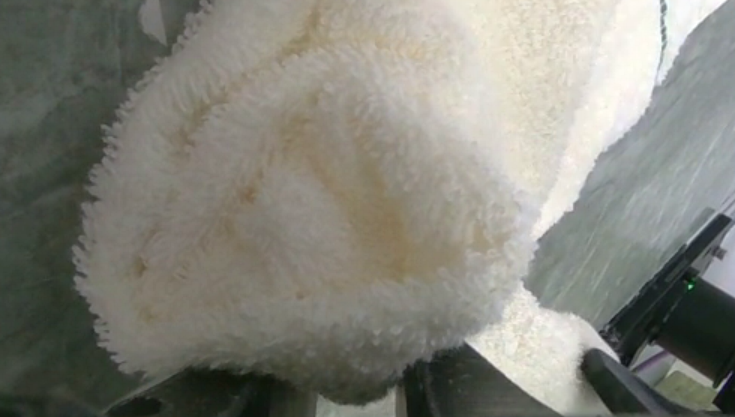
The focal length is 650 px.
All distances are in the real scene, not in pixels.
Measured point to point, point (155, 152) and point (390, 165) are 4 centimetres apart.
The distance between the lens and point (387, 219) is 9 centimetres.
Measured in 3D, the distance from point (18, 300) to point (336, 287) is 5 centimetres.
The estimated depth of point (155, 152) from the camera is 10 centimetres.
